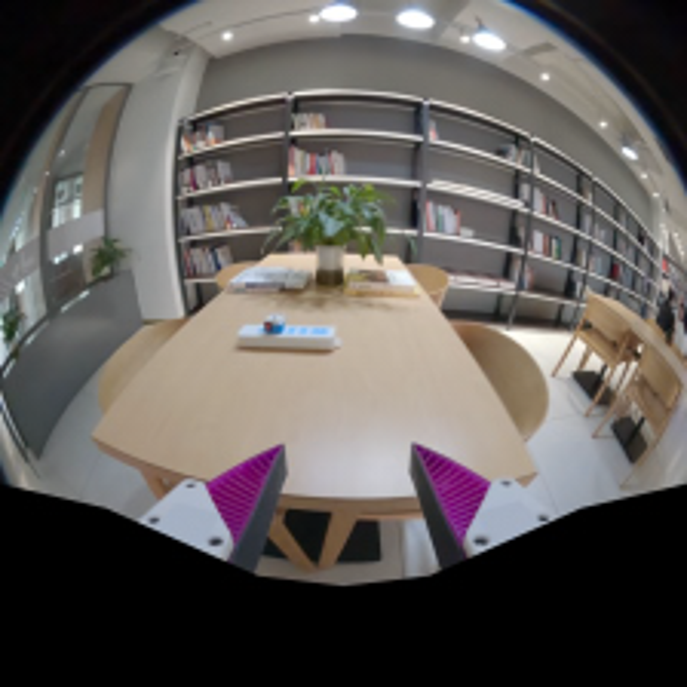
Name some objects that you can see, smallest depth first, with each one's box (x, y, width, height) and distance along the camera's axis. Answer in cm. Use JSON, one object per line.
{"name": "small blue object", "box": [264, 316, 21, 18], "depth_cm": 50.4}
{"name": "white power strip", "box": [239, 325, 101, 25], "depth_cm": 51.0}
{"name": "wooden chair", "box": [451, 322, 98, 120], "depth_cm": 54.2}
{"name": "wooden chair", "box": [98, 319, 89, 92], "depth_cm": 61.2}
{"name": "green potted plant", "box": [264, 181, 126, 104], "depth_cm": 65.8}
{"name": "book", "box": [344, 270, 73, 27], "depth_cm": 79.3}
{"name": "book", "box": [227, 267, 83, 24], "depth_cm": 84.8}
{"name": "wooden chair", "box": [215, 261, 43, 30], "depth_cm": 116.3}
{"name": "wooden chair", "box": [408, 264, 40, 43], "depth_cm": 120.2}
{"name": "bookshelf", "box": [175, 89, 487, 239], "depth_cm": 199.7}

